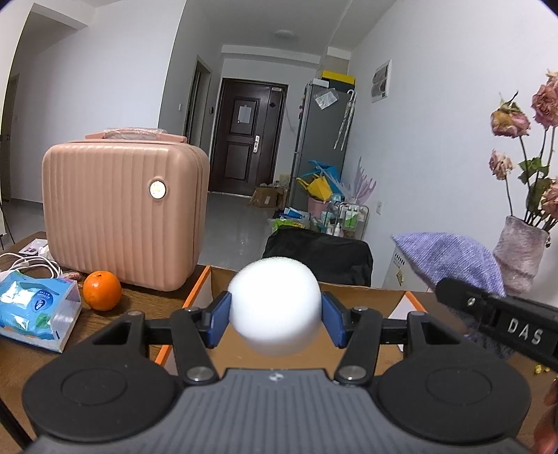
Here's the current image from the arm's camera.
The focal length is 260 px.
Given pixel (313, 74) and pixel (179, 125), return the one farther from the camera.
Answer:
Pixel (313, 74)
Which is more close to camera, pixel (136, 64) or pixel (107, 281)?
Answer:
Pixel (107, 281)
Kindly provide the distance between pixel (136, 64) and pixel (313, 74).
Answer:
3.02 metres
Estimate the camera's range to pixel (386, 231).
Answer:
1.59 metres
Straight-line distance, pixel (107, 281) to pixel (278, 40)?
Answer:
4.17 metres
